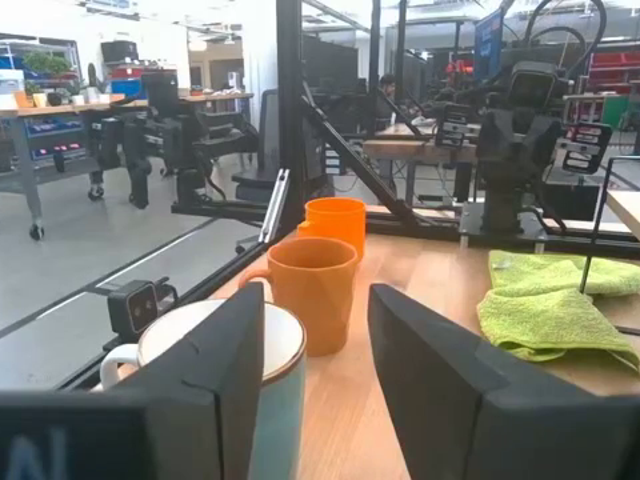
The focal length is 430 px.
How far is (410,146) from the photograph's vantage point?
2.07m

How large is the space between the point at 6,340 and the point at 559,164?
234.4 cm

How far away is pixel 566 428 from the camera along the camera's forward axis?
0.05m

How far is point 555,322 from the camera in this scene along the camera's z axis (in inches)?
17.27

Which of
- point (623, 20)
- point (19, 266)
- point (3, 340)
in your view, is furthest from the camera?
point (623, 20)

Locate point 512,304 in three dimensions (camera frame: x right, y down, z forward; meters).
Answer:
(0.199, 0.068, 0.470)

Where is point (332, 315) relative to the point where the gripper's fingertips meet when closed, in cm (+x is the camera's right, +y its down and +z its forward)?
(1.1, 5.4, 30.9)

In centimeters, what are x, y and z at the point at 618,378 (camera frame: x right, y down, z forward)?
(26.3, 12.3, 40.6)

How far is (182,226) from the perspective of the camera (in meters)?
3.56

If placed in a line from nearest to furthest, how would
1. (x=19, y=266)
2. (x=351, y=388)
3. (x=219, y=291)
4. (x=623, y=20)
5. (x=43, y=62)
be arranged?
(x=351, y=388) → (x=219, y=291) → (x=19, y=266) → (x=43, y=62) → (x=623, y=20)

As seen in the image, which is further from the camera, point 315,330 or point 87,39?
point 87,39

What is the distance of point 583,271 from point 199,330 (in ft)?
1.96

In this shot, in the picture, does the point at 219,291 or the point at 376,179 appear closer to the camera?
the point at 219,291

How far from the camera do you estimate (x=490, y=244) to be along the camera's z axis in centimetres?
73.4

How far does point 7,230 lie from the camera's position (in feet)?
11.43

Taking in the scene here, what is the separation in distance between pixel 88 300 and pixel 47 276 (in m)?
0.48

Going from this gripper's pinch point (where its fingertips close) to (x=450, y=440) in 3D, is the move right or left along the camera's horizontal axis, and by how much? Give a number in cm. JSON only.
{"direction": "right", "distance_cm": 2.0}

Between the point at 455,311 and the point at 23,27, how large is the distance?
569.4cm

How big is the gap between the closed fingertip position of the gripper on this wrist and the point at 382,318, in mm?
18

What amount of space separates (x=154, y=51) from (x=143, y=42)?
15.1 cm

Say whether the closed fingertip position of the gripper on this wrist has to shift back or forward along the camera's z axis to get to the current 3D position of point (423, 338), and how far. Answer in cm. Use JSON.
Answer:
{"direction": "back", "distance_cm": 3.0}

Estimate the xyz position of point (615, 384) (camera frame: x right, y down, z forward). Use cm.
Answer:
(25.4, 12.5, 39.6)

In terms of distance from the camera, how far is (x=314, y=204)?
2.129ft

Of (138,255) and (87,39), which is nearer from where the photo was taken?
(138,255)

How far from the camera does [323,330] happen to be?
16.52 inches

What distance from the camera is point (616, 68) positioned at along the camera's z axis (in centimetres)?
483.9

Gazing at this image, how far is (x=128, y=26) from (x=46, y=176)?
90.78 inches
